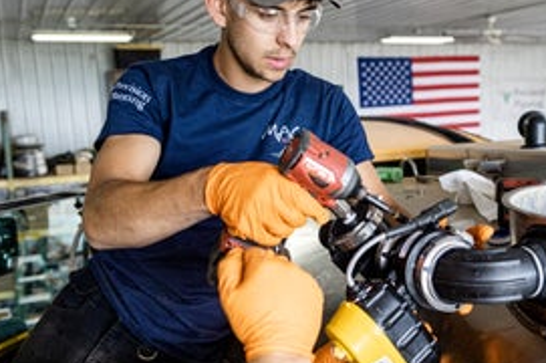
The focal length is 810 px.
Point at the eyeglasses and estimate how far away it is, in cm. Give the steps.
Pixel: (275, 17)
Edges: (232, 7), (317, 23)
Size in the image = √((317 - 232)² + (23 - 7)²) = 86 px
Real size ≈ 16.9 cm
Distance = focal length · real size / size in the image = 810 · 16.9 / 86 = 159.2 cm
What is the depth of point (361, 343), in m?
1.167
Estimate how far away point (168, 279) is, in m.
1.724
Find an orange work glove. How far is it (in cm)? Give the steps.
Pixel: (258, 202)
Edges: (206, 184), (325, 220)
Size in the image = √((325 - 206)² + (220 - 184)²) = 124 px
Real size ≈ 18.1 cm
Distance = focal length · real size / size in the image = 810 · 18.1 / 124 = 118.2 cm
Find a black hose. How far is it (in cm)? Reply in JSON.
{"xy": [514, 271], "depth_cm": 120.8}
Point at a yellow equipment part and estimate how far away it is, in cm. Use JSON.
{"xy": [371, 353], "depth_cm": 117.9}
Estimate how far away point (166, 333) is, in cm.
175.9
